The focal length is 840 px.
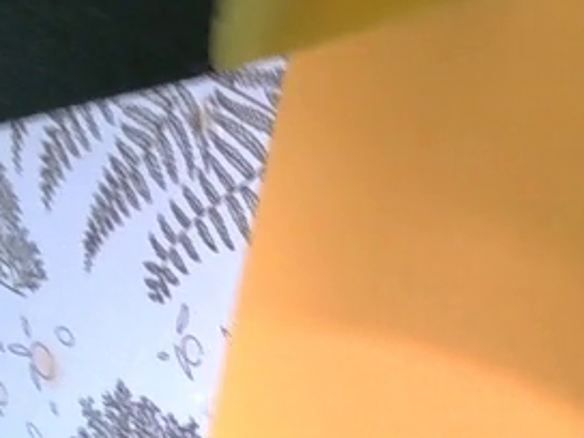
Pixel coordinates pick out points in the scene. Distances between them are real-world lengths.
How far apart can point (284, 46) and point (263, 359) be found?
0.094 meters

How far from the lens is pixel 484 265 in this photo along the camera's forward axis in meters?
0.120

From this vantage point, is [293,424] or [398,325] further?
[293,424]

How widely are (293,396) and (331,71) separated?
5.8cm

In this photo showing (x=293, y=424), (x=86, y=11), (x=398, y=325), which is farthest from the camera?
(x=293, y=424)

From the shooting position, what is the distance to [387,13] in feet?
0.273

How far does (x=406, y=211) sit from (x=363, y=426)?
0.040 m

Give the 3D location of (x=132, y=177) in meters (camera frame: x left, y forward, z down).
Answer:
(0.031, 0.178, -0.008)

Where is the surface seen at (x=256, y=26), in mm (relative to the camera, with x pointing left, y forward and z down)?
(3, 69, -15)

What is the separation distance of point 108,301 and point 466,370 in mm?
93

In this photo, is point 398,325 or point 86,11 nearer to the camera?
point 86,11

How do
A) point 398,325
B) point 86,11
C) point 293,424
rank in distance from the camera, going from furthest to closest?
point 293,424 > point 398,325 > point 86,11

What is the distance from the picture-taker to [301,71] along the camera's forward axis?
14.1 cm

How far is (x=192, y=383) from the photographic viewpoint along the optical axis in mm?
176

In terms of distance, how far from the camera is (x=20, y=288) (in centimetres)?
21.6

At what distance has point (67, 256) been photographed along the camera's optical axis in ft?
0.654

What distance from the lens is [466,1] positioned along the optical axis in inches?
4.53

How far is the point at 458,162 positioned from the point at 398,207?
0.013m

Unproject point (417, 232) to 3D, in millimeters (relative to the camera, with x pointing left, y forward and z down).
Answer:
(-19, 127, 2)

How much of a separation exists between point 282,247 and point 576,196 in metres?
0.057

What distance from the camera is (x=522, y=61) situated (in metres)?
0.110

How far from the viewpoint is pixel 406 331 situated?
132 mm
